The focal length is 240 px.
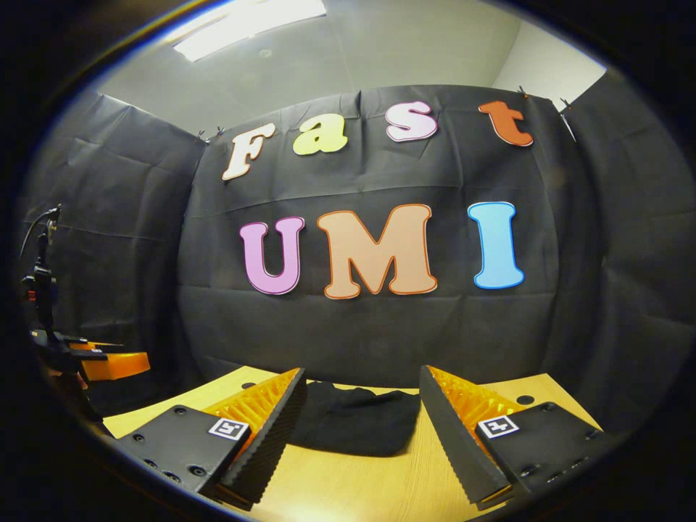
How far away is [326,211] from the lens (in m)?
0.82

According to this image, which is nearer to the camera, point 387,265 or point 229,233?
point 387,265

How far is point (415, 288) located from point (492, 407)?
0.67 meters

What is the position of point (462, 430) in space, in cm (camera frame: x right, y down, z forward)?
(4.2, 7.0, 5.9)

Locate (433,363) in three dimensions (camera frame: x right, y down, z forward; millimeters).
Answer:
(283, 378, 685)

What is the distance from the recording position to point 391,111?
0.81m

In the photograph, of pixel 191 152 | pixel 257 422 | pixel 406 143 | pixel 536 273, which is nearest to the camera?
pixel 257 422

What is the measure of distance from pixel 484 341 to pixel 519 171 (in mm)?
715

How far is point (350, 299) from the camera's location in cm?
76.8

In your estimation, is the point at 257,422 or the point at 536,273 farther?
the point at 536,273

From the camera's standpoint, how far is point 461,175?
0.72 metres

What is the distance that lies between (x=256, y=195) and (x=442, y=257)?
0.75m

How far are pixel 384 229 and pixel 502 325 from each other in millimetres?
534

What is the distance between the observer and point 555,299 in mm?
598

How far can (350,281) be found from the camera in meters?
0.77

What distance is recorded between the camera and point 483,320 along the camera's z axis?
66.2 centimetres

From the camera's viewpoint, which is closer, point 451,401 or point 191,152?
point 451,401

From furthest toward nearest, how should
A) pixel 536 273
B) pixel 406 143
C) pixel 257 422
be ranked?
pixel 406 143 > pixel 536 273 > pixel 257 422

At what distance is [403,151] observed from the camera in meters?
0.78

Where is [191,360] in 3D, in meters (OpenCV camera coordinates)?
(-0.831, 0.555, 0.939)

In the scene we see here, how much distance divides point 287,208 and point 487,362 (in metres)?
0.95

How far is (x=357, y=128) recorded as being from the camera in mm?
825

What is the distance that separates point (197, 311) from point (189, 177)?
804 mm
